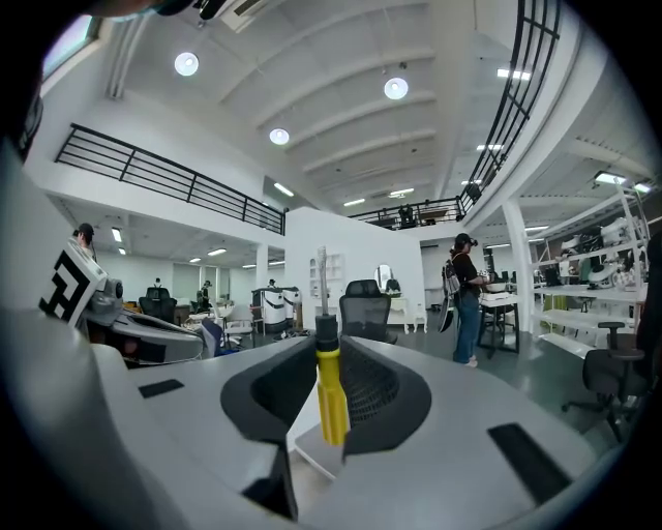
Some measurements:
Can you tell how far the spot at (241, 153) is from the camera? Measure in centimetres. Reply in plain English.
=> In camera coordinates, the spot at (241, 153) has a depth of 364.4 cm.
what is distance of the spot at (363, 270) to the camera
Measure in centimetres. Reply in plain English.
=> The spot at (363, 270) sits 360.5 cm from the camera.
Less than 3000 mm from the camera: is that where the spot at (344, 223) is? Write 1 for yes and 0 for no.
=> 0
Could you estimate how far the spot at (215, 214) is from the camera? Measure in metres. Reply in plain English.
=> The spot at (215, 214) appears at a camera distance of 2.939 m.
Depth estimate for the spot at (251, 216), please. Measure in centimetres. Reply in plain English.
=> The z-distance from the camera to the spot at (251, 216) is 401.9 cm.
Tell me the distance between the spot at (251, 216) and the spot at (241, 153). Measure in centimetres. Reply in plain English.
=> Between the spot at (251, 216) and the spot at (241, 153), the distance is 195.1 cm.
